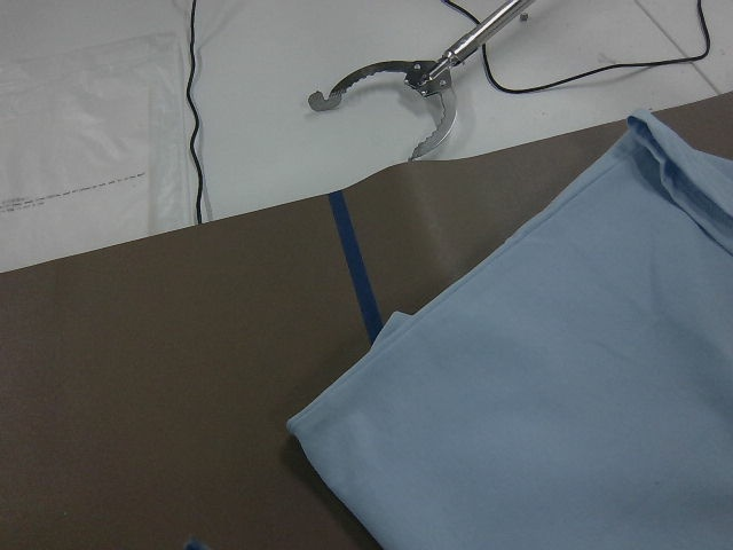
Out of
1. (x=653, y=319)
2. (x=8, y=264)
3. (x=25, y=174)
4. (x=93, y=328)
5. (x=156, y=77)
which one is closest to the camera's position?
(x=653, y=319)

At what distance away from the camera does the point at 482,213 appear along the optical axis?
0.35m

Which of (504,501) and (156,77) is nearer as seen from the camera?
(504,501)

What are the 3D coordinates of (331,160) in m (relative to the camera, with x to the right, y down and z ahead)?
(-0.035, -0.115, 0.525)

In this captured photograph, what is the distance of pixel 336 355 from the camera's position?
0.31 meters

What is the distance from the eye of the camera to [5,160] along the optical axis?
553mm

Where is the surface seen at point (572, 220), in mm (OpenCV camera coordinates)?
(131, -37, 341)

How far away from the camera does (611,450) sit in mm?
271

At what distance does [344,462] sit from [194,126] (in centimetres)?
41.7

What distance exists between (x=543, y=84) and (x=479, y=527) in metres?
0.46

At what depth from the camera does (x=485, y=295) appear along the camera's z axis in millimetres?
320

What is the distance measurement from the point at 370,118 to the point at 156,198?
227mm

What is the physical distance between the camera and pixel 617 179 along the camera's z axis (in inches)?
13.96

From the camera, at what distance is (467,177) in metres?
0.37

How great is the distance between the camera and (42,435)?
0.30 metres

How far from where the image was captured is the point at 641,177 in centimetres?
34.7

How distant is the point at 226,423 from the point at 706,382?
261mm

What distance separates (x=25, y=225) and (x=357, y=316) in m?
0.38

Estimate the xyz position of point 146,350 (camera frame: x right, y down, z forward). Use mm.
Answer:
(-133, 43, 320)

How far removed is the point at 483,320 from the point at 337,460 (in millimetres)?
115

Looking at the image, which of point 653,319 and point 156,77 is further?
point 156,77

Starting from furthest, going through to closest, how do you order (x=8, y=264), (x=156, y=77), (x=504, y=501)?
1. (x=156, y=77)
2. (x=8, y=264)
3. (x=504, y=501)

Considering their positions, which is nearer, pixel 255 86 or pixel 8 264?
pixel 8 264
